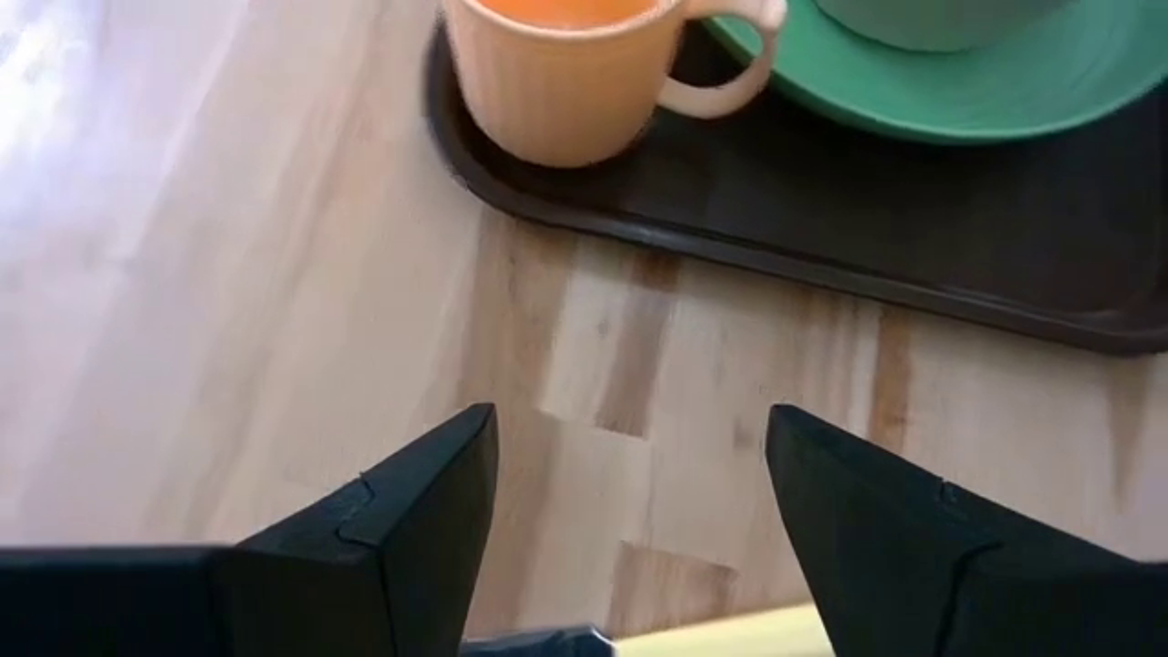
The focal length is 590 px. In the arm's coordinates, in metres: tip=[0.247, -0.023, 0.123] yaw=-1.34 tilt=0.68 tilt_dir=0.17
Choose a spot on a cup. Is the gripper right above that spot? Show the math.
Cup: pixel (566, 84)
Spot straight below the gripper: (601, 488)
Error right in the picture ~ -0.015 m
Error up in the picture ~ 0.123 m
Picture right, in the arm's axes = (cos(yaw), sin(yaw)) = (cos(-1.34), sin(-1.34)) = (0.229, -0.973)
Picture up, in the arm's axes = (-sin(yaw), cos(yaw)) = (0.973, 0.229)
Move = error right * picture right + error up * picture up = -0.015 * (0.229, -0.973) + 0.123 * (0.973, 0.229) = (0.116, 0.043) m
New position = tip + move = (0.247, -0.023) + (0.116, 0.043) = (0.363, 0.020) m
Length of the move = sqrt(0.116**2 + 0.043**2) = 0.124 m
Lined up (within 0.02 m)? 0.124 >= 0.02, so no
